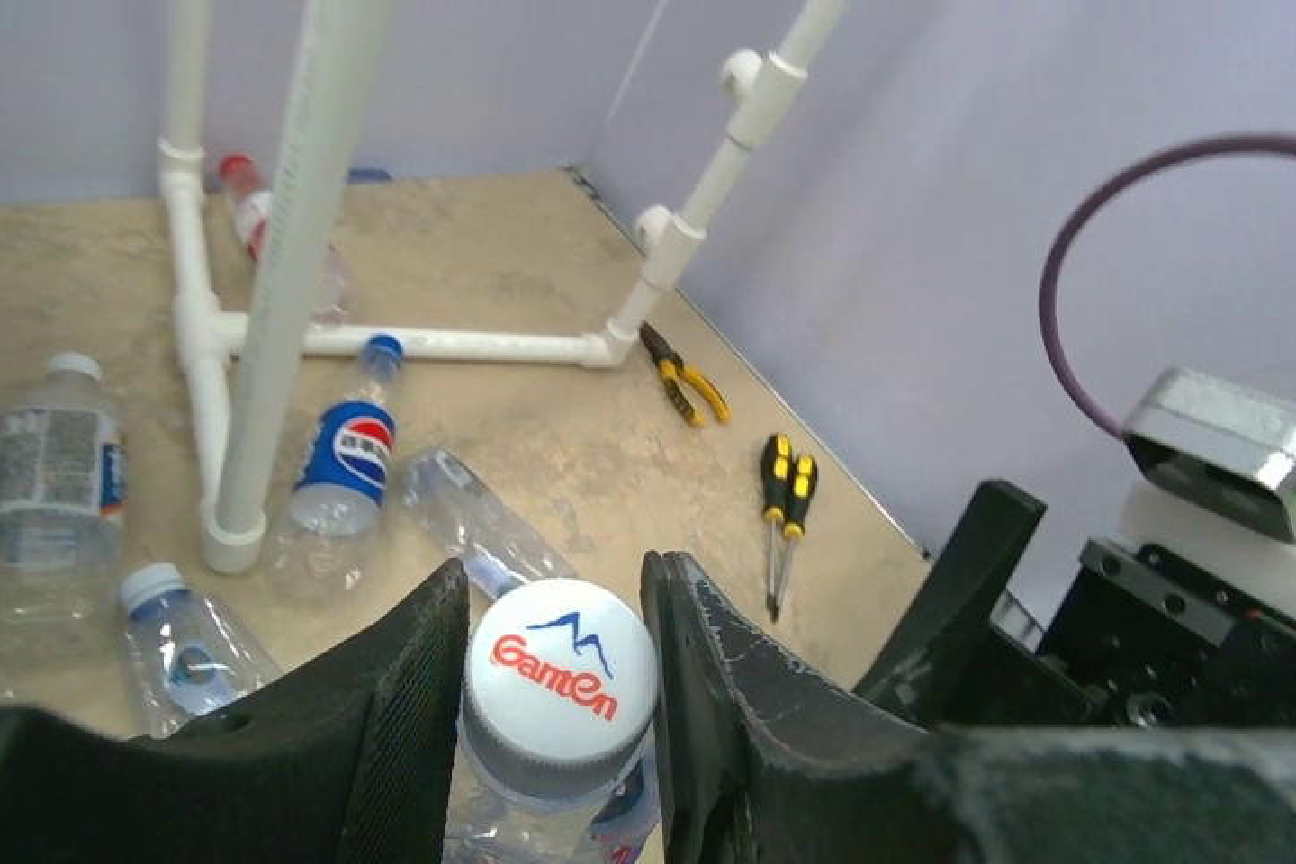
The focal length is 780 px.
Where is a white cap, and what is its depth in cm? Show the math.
Location: (557, 710)
Opposite edges: (549, 802), (570, 580)
Size in pixels = √((570 − 549)² + (802 − 580)²) = 223 px
True size ≈ 3.2 cm
Distance from the camera = focal length × true size ÷ size in pixels = 780 × 3.2 ÷ 223 = 11.2 cm
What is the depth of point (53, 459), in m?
0.421
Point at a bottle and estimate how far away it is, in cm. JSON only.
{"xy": [44, 544], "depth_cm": 39.6}
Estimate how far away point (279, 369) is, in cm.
36.2
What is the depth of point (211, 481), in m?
0.496
